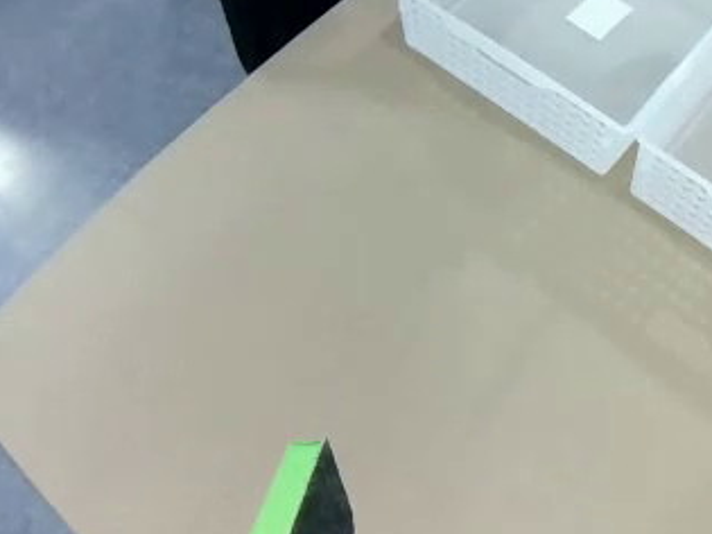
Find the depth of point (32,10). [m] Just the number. 1.930
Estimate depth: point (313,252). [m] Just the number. 0.560
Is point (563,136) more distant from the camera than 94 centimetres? no
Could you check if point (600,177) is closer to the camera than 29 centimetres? no
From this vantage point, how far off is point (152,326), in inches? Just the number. 21.5
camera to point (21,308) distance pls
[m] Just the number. 0.556
